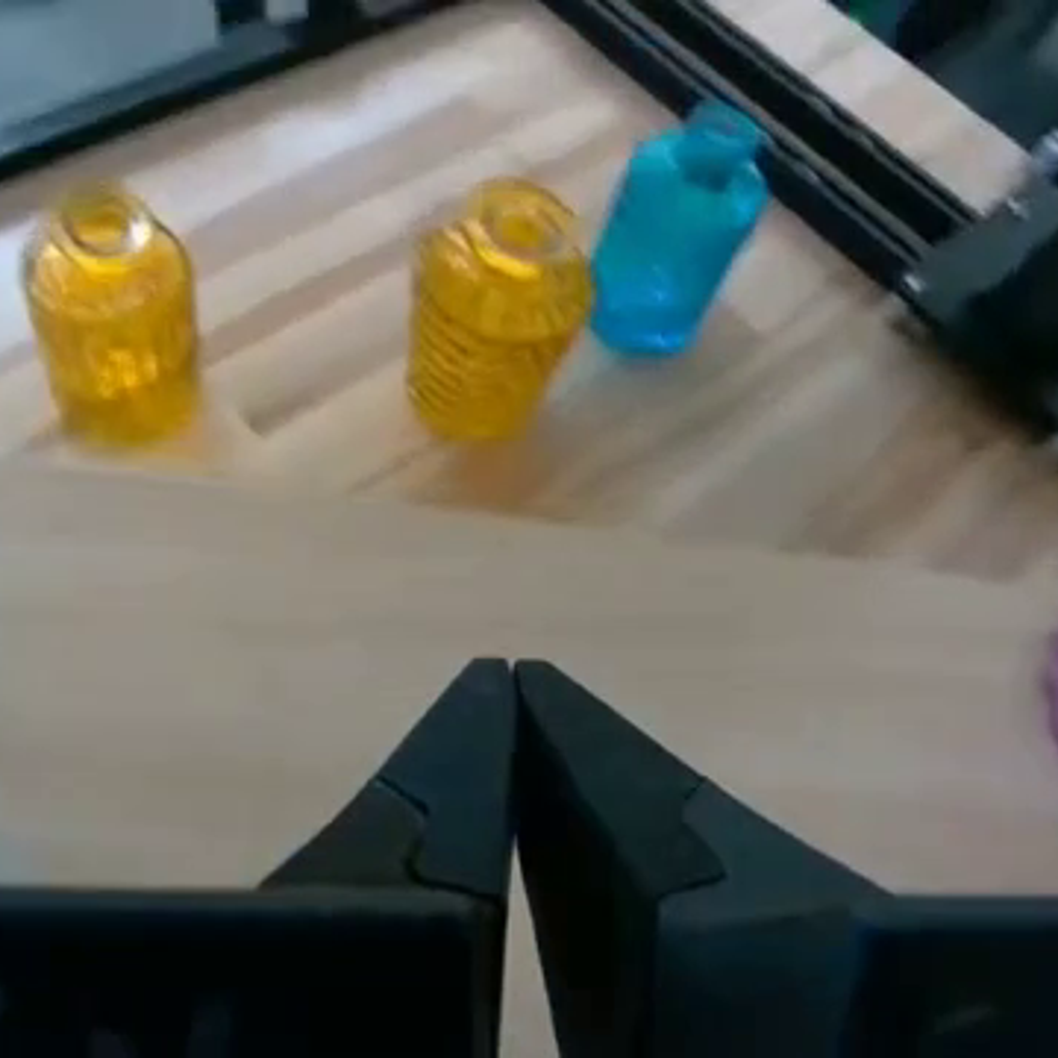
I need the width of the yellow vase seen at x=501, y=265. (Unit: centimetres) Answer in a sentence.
Width-wise, the yellow vase seen at x=501, y=265 comes in at 6.6 cm.
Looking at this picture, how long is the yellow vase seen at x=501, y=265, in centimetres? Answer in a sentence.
From one end to the other, the yellow vase seen at x=501, y=265 is roughly 10.6 cm.
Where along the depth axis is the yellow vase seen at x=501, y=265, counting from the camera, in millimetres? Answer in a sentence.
Measured from the camera, the yellow vase seen at x=501, y=265 is 350 mm away.
